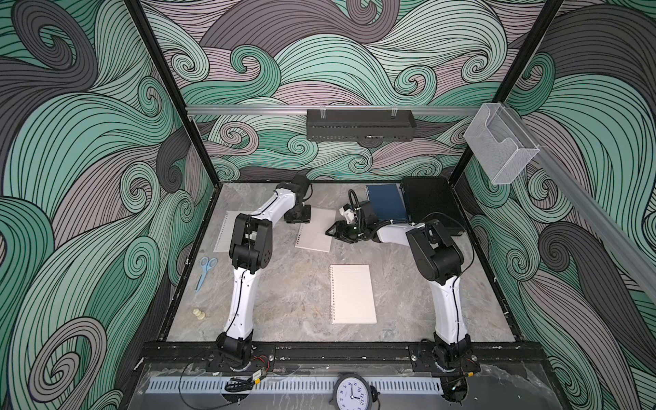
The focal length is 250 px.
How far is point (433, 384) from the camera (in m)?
0.710
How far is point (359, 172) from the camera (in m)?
1.240
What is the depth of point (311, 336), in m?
0.795
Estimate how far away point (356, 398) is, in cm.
66.3
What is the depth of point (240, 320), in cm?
63.7
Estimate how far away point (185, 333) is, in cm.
79.8
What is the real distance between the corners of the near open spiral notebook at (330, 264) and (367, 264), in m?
0.143
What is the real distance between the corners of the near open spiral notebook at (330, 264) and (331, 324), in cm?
20.2
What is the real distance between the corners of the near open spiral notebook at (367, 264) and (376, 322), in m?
0.202
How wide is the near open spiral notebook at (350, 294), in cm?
15.0
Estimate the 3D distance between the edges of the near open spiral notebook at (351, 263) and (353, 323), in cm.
20.6
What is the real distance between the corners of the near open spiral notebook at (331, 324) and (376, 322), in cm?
14.8
